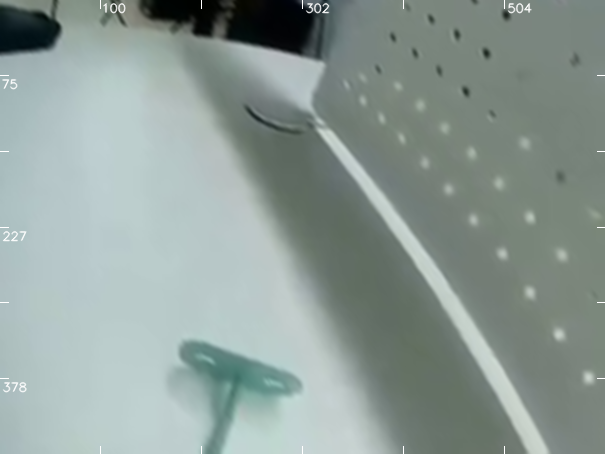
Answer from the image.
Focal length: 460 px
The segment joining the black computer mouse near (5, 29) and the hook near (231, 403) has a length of 35.0 cm.
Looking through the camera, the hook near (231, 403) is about 15.0 cm away.
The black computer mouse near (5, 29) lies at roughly 29.5 cm from the camera.
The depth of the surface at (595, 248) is 17.6 cm.
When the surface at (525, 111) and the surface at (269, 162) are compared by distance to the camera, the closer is the surface at (525, 111).
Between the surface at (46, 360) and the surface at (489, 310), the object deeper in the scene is the surface at (489, 310).
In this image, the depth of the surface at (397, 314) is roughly 22.9 cm.
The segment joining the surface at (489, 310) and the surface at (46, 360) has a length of 20.9 cm.
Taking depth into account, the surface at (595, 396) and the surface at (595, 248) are 6.6 cm apart.
